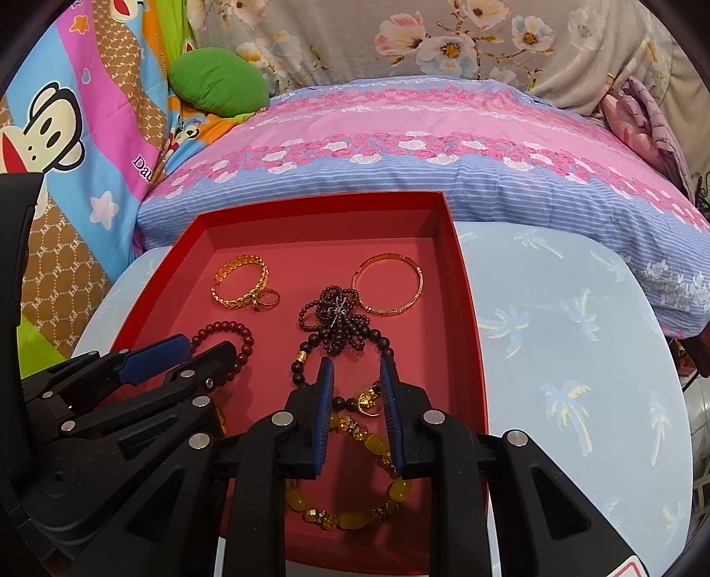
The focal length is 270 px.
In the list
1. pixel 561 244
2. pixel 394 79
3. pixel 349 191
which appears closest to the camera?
pixel 561 244

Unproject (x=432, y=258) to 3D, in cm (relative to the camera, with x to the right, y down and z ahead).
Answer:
(6.4, -3.4, 22.1)

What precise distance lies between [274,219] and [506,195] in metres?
0.241

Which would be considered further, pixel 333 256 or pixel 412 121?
pixel 412 121

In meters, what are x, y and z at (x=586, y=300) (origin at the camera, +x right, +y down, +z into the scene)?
(0.192, 0.002, 0.170)

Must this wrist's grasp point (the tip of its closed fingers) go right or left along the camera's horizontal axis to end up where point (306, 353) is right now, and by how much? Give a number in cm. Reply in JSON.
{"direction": "left", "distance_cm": 3.3}

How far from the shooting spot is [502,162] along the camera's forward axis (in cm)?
27.3

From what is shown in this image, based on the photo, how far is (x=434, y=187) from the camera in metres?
0.266

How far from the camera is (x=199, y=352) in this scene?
0.190 m

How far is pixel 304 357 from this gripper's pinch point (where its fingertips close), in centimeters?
5.5

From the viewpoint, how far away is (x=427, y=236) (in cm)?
23.7

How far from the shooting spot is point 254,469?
0.182ft

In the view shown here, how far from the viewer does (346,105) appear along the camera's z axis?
537 mm

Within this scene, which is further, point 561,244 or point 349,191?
point 349,191

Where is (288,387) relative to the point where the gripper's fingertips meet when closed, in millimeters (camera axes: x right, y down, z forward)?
(-44, 20, 35)

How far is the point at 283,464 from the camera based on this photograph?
64 millimetres

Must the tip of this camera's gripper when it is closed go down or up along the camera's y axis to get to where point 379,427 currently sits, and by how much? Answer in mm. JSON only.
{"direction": "down", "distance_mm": 35}

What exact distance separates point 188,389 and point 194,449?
35mm

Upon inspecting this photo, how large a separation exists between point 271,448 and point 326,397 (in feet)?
0.106

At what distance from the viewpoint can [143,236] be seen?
1.202 ft

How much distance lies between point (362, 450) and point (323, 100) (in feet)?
2.598

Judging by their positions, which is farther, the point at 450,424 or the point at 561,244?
the point at 561,244

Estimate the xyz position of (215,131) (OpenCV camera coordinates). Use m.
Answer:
(-0.349, -0.415, 0.526)

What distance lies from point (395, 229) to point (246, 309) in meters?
0.144

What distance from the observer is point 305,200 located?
0.223 m

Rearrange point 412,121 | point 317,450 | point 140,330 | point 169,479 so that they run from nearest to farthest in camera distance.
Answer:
point 169,479 < point 317,450 < point 140,330 < point 412,121

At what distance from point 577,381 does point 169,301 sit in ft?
1.074
